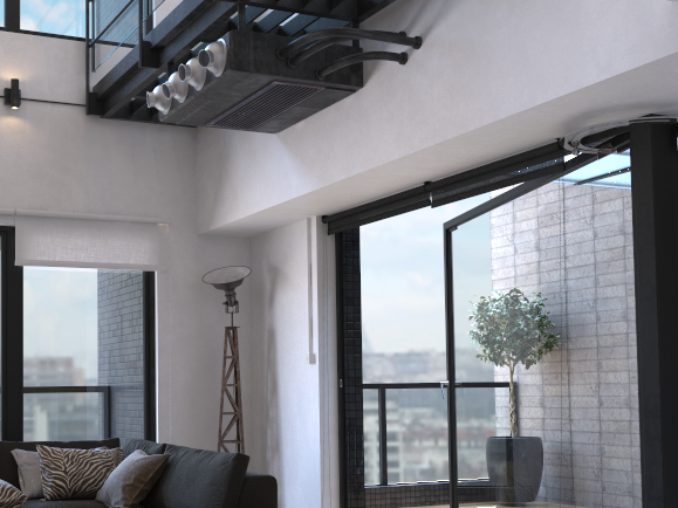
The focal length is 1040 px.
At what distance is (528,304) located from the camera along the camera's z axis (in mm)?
5458

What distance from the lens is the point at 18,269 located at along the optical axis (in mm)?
6520

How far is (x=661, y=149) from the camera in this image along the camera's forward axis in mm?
4281

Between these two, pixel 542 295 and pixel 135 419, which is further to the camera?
pixel 135 419

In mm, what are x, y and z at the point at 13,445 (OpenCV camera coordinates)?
(-1898, 1114, 5871)

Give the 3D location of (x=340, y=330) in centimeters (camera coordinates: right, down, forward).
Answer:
(1, 47, 640)

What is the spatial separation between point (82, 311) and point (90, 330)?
0.44 ft

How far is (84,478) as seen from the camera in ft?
18.4

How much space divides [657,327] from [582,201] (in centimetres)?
90

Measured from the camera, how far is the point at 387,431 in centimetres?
896

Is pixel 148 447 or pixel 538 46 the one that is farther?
pixel 148 447

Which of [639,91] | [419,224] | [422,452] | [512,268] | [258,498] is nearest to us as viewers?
[639,91]

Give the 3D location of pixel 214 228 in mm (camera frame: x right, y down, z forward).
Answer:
(-822, -166, 6855)

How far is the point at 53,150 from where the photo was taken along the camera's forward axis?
6.68m

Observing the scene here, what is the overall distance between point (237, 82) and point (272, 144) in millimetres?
1067

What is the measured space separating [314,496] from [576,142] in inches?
115

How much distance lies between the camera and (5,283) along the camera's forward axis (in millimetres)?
6481

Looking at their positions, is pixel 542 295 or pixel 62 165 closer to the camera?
pixel 542 295

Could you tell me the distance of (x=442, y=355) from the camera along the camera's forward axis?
44.5m

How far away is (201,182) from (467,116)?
117 inches

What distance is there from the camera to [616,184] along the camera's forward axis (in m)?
4.58

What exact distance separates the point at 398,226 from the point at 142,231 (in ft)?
127

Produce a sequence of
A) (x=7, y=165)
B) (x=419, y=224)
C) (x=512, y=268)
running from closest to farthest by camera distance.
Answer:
(x=512, y=268) < (x=7, y=165) < (x=419, y=224)
